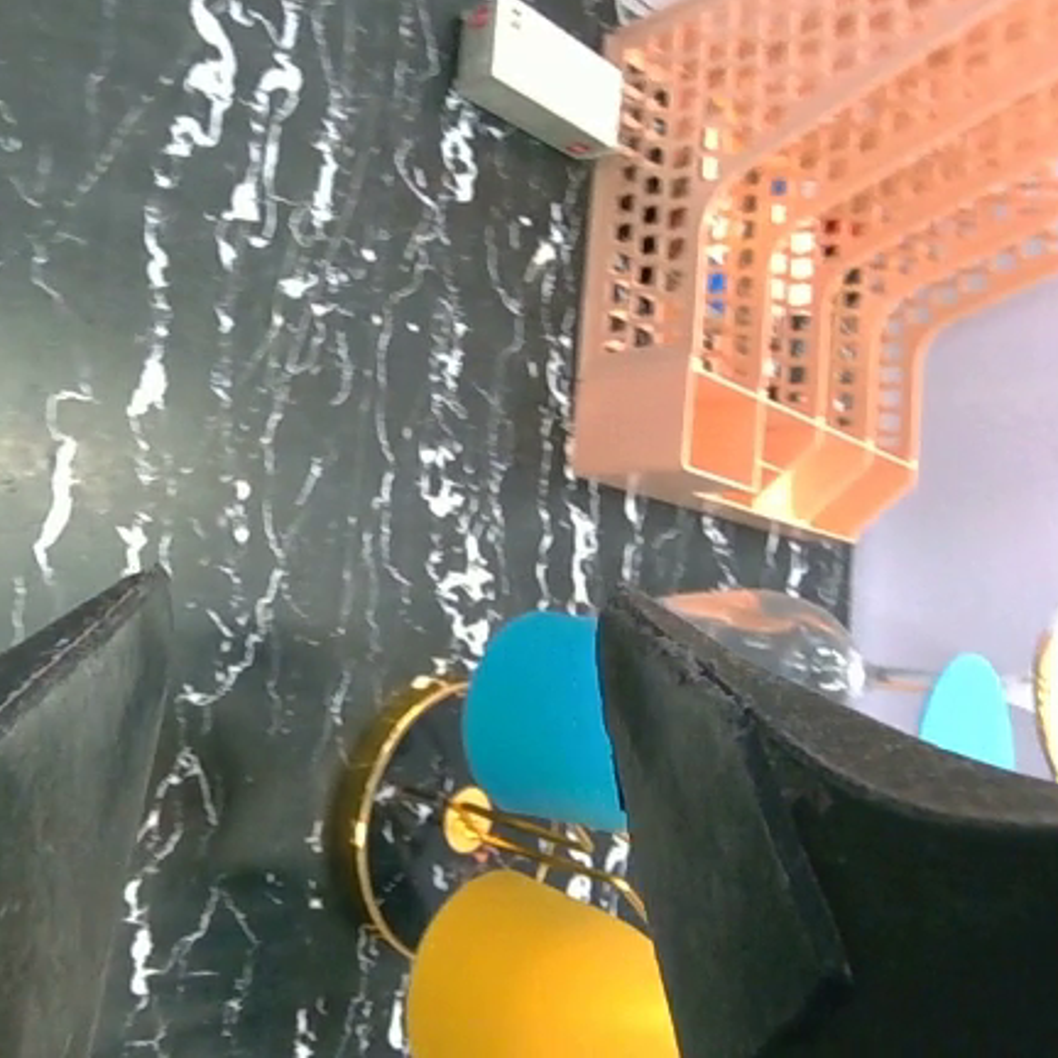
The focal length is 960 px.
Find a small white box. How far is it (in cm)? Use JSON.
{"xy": [525, 67], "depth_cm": 56.9}
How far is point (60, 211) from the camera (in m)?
0.418
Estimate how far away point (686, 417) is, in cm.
57.1
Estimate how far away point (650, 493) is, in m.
0.667
